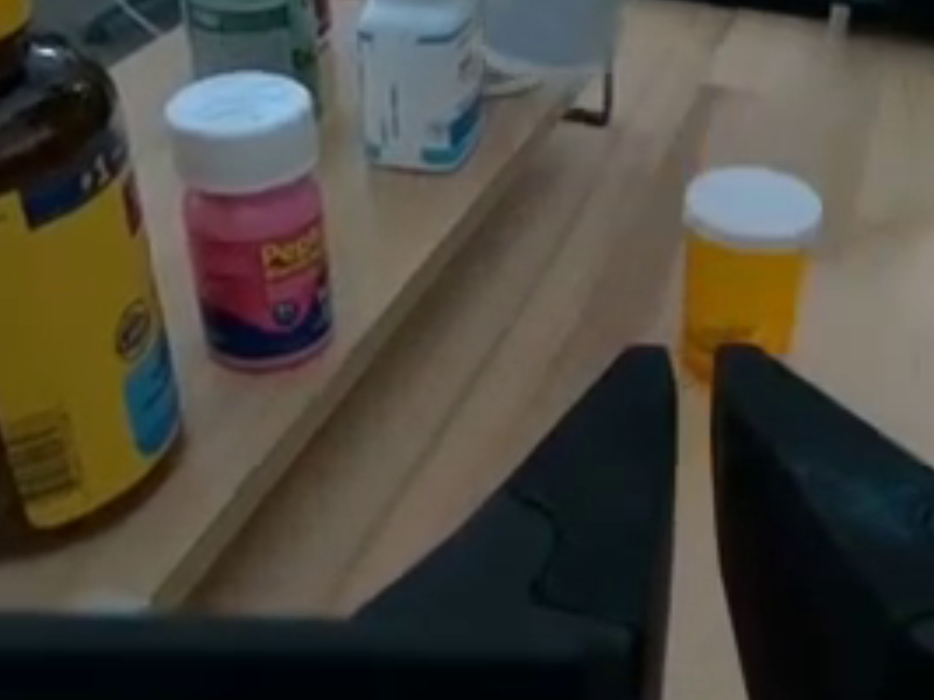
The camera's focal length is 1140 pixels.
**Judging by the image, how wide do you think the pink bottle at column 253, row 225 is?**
3.6 cm

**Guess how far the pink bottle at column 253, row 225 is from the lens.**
30.1 cm

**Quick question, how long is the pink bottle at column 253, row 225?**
8.4 cm

